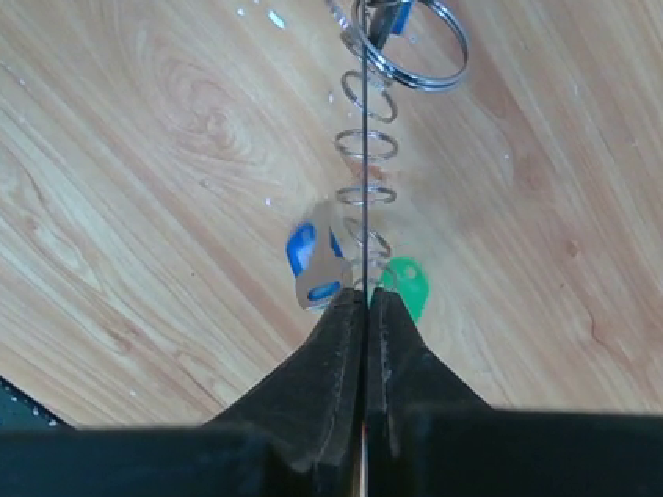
Who's closer to the camera, the surface at (275, 179) or the surface at (3, 39)?
=> the surface at (3, 39)
Find the depth of the surface at (307, 425). (Unit: millimeters) No need to be exact.
=> approx. 74 millimeters
I want to know how far the surface at (7, 328) is from the camera. (Unit: millimeters) No need to be exact.
=> approx. 322 millimeters
Is the gap between the camera and the surface at (513, 472) smaller than 60 millimeters?
=> yes
